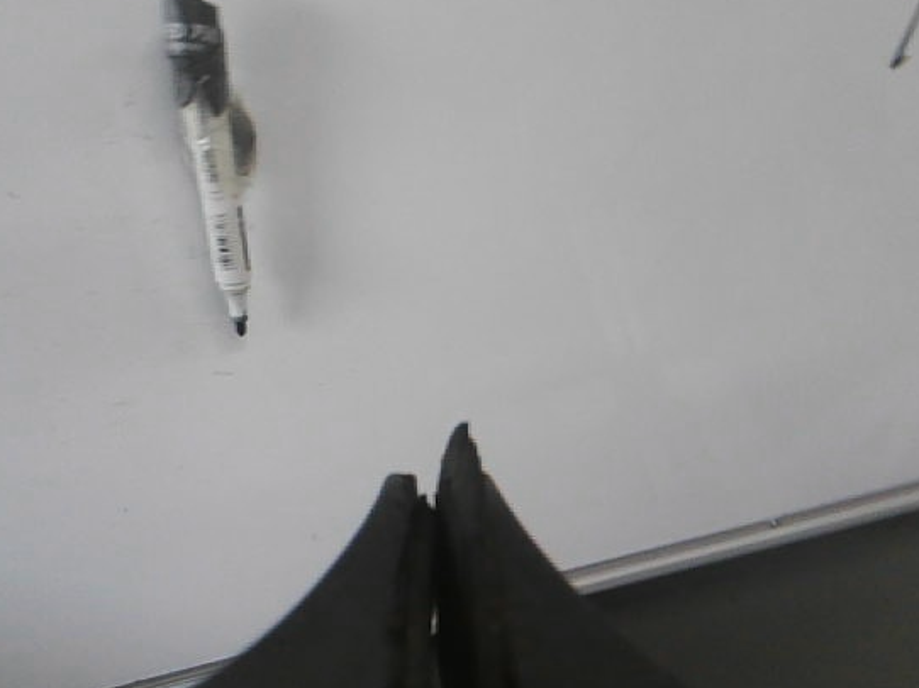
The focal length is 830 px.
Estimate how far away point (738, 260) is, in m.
0.40
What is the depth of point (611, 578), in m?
0.46
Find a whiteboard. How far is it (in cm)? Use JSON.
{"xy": [641, 224], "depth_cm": 38.8}
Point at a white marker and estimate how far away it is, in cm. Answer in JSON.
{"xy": [221, 136], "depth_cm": 32.2}
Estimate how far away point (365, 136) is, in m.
0.35
